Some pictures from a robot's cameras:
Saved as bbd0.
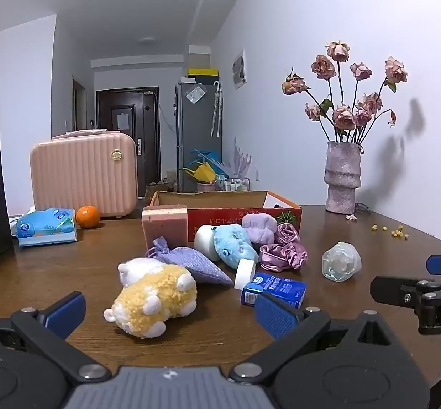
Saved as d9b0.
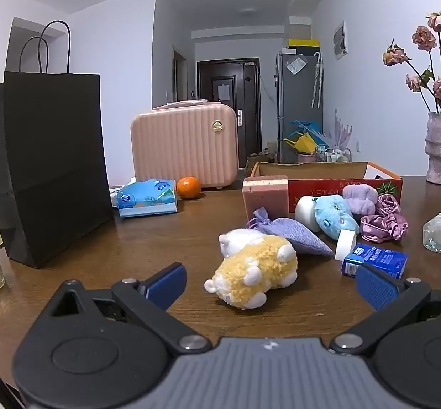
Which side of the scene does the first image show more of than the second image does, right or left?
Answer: Right.
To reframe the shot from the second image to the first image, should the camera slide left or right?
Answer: Right.
